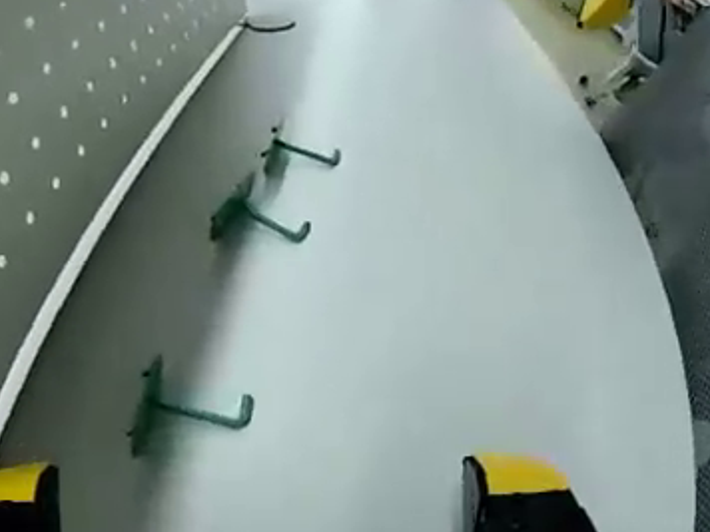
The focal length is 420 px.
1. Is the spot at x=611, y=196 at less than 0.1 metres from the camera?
Nope.
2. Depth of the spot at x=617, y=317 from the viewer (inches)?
It's about 8.2 inches away.
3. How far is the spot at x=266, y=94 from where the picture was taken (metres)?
The camera is 0.307 metres from the spot at x=266, y=94.
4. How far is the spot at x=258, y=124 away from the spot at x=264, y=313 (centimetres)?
~15.4 centimetres
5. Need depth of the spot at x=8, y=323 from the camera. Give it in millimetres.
139 millimetres or so.
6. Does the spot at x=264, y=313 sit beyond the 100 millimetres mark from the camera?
Yep.
